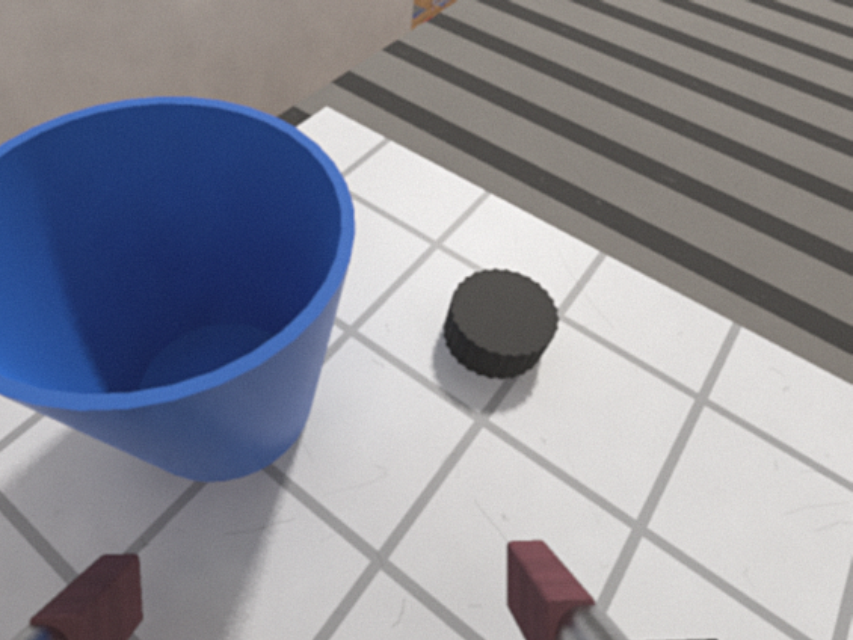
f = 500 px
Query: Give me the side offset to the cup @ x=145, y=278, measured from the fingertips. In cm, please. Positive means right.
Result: -5.9
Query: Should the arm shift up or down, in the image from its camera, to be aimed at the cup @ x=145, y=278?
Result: up
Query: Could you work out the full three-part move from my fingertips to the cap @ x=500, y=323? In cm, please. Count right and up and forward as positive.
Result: [+5.8, +6.5, +5.2]
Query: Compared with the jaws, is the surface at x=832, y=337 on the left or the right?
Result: right
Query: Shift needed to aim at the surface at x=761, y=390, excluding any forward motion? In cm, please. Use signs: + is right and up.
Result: [+15.8, +4.1]
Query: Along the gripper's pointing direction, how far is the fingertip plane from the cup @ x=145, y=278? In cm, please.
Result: 3.9
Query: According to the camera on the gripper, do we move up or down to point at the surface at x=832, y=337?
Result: up
